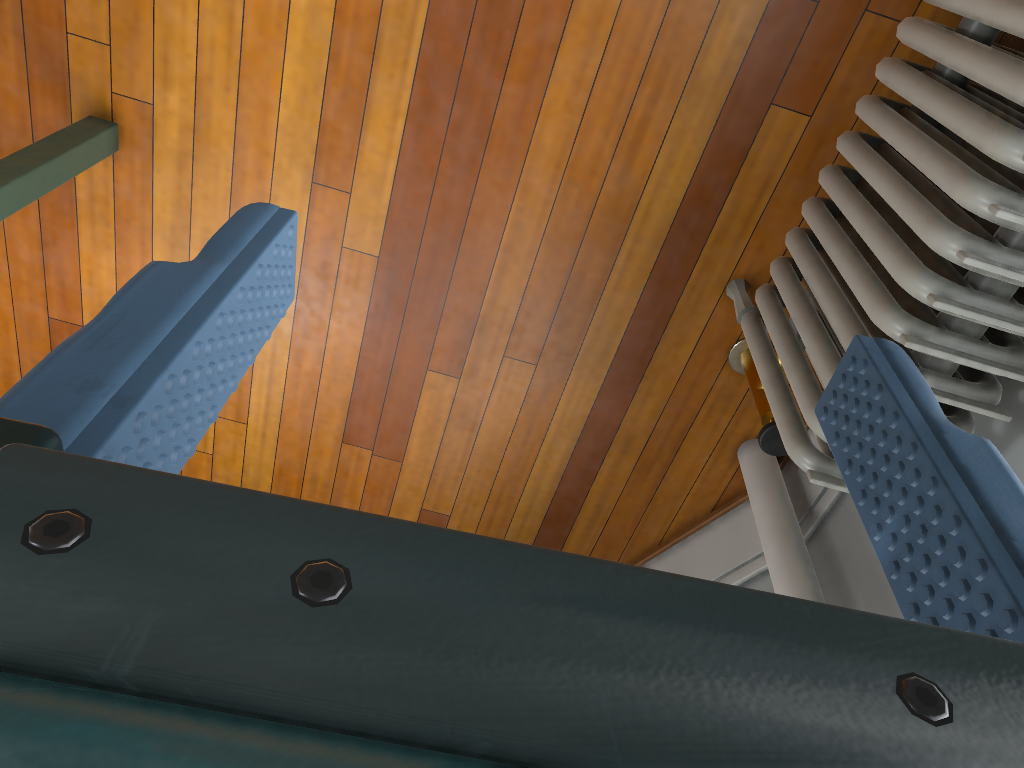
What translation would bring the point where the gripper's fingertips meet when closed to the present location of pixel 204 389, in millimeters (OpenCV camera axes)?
(-57, 15, -40)

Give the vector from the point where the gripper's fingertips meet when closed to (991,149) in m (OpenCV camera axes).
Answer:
(0.447, -0.210, 0.565)

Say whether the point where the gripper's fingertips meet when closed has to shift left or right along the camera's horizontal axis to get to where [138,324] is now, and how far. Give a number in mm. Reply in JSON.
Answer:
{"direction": "left", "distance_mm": 63}

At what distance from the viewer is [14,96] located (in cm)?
120.7

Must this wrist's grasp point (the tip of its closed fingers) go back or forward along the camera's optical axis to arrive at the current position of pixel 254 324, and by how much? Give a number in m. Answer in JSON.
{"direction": "back", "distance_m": 0.021}

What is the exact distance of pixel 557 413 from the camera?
4.866 feet

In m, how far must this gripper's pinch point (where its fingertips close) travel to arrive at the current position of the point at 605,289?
1.191

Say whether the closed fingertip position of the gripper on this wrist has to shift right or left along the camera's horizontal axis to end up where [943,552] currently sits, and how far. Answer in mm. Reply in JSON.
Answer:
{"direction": "right", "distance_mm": 51}

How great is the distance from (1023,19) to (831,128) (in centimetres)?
43.0

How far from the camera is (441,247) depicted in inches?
51.22

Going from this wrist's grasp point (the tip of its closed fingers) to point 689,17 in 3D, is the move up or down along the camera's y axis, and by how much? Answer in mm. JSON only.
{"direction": "up", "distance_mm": 510}

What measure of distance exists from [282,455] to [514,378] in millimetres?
543

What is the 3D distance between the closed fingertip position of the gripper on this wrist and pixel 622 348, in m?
1.253

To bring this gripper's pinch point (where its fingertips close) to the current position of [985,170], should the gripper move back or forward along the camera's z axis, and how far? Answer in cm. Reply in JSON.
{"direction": "forward", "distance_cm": 65.3}

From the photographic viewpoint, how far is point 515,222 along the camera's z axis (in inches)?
49.81

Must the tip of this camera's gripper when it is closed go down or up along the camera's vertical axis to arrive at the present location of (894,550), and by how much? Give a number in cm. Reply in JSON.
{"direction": "down", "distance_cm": 4.1}

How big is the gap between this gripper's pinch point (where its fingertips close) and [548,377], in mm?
1286

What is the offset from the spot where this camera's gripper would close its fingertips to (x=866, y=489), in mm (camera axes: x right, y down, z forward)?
(51, 33, -18)

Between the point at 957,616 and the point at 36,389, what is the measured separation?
0.123 m

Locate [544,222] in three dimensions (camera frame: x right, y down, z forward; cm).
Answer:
(5.5, -27.2, 126.1)
